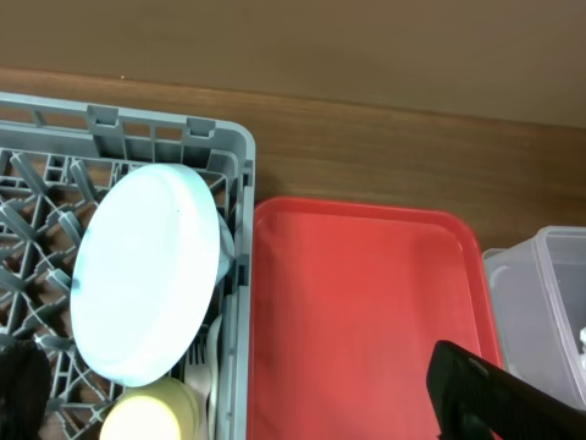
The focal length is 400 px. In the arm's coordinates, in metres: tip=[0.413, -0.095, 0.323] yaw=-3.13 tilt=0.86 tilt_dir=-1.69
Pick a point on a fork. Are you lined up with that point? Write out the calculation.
Fork: at (202, 368)
Where the gripper would land if lowered straight down: (185, 376)
Offset right in the image ≈ 0.015 m
Offset up in the image ≈ 0.008 m
Image right, in the arm's axes = (cos(yaw), sin(yaw)) = (cos(-3.13), sin(-3.13)) = (-1.000, -0.012)
Image up, in the arm's axes = (-sin(yaw), cos(yaw)) = (0.012, -1.000)
Move = offset right × image right + offset up × image up = 0.015 × (-1.000, -0.012) + 0.008 × (0.012, -1.000) = (-0.015, -0.008) m
New position = tip + move = (0.413, -0.095) + (-0.015, -0.008) = (0.398, -0.103) m
Length of the move = √((-0.015)² + (-0.008)²) = 0.017 m
Lined up (within 0.02 m)? 0.017 < 0.02, so yes
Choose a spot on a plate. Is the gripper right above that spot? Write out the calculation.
Plate: at (147, 275)
Where the gripper would land if lowered straight down: (185, 376)
Offset right in the image ≈ -0.037 m
Offset up in the image ≈ 0.069 m
Image right, in the arm's axes = (cos(yaw), sin(yaw)) = (cos(-3.13), sin(-3.13)) = (-1.000, -0.012)
Image up, in the arm's axes = (-sin(yaw), cos(yaw)) = (0.012, -1.000)
Move = offset right × image right + offset up × image up = -0.037 × (-1.000, -0.012) + 0.069 × (0.012, -1.000) = (0.038, -0.069) m
New position = tip + move = (0.413, -0.095) + (0.038, -0.069) = (0.451, -0.164) m
Length of the move = √(0.038² + (-0.069)²) = 0.079 m
Lined up (within 0.02 m)? 0.079 ≥ 0.02, so no
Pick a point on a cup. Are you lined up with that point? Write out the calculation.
Cup: at (151, 413)
Where the gripper would land if lowered straight down: (185, 376)
Offset right in the image ≈ -0.025 m
Offset up in the image ≈ -0.026 m
Image right, in the arm's axes = (cos(yaw), sin(yaw)) = (cos(-3.13), sin(-3.13)) = (-1.000, -0.012)
Image up, in the arm's axes = (-sin(yaw), cos(yaw)) = (0.012, -1.000)
Move = offset right × image right + offset up × image up = -0.025 × (-1.000, -0.012) + (-0.026) × (0.012, -1.000) = (0.025, 0.026) m
New position = tip + move = (0.413, -0.095) + (0.025, 0.026) = (0.438, -0.069) m
Length of the move = √(0.025² + 0.026²) = 0.036 m
Lined up (within 0.02 m)? 0.036 ≥ 0.02, so no
